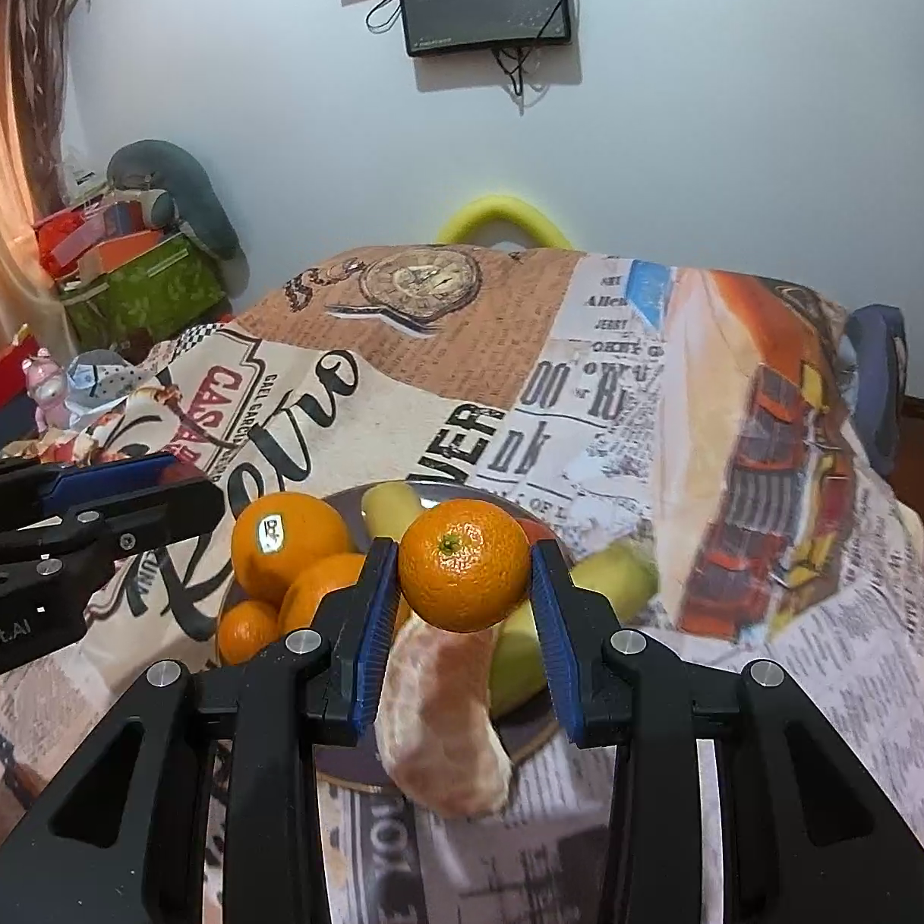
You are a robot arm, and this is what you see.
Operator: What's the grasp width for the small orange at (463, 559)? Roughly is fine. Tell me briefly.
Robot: Somewhere near 31 mm.
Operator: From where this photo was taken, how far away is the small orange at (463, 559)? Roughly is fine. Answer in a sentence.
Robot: I'd say 103 mm.
